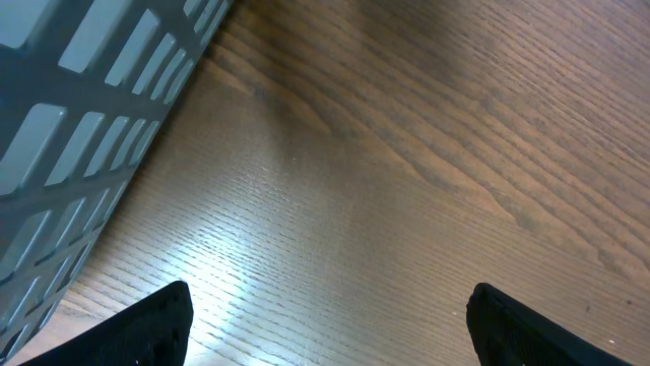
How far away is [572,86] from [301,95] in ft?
0.685

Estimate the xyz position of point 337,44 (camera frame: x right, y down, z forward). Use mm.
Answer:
(7, -97, 229)

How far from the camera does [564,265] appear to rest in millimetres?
263

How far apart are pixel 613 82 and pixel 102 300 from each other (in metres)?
0.413

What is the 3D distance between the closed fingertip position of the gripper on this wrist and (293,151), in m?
0.149

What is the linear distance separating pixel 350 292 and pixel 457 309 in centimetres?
8.6

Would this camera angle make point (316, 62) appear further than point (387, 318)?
No

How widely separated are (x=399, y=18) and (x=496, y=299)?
8.26 inches

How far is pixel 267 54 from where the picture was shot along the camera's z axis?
224 millimetres

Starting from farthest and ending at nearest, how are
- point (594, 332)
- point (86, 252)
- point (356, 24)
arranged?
point (594, 332) > point (356, 24) > point (86, 252)

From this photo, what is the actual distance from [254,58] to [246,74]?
0.012m

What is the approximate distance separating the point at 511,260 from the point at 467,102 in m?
0.128

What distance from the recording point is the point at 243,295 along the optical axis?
0.772 ft

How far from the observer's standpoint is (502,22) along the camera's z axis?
24.1 cm

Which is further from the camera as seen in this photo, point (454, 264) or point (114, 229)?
point (454, 264)

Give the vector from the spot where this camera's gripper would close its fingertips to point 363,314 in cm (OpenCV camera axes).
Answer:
(2.8, 6.4, 15.2)

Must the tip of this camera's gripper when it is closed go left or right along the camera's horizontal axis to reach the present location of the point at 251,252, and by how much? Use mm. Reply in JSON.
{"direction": "left", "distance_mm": 53}

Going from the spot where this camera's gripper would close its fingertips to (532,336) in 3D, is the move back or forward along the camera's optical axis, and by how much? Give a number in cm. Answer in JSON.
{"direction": "back", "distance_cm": 2.9}

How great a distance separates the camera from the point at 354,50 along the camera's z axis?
0.230 m

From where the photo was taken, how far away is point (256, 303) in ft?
0.777

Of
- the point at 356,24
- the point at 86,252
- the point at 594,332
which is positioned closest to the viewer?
the point at 86,252

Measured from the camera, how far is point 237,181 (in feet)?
0.749

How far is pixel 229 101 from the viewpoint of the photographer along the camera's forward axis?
0.733 feet

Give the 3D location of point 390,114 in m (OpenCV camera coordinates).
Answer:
(0.045, -0.050, 0.237)

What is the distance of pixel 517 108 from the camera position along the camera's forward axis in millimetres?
248

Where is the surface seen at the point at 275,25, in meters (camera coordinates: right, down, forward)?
(-0.035, -0.107, 0.223)

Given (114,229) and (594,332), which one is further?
(594,332)
